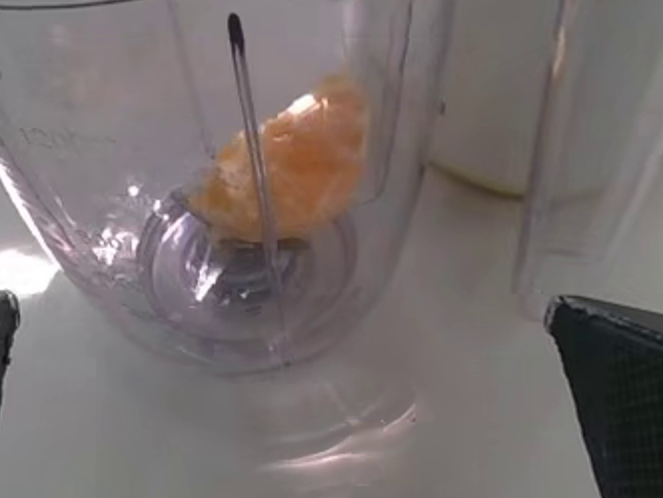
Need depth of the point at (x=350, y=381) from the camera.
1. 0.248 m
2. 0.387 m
1
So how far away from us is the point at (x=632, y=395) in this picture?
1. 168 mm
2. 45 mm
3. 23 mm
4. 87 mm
4
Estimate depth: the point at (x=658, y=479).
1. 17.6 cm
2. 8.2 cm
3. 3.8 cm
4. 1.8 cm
2
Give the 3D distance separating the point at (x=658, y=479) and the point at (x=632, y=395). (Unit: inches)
0.4 in
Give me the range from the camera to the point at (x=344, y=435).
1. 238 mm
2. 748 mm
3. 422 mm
1
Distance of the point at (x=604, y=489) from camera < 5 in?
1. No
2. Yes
2
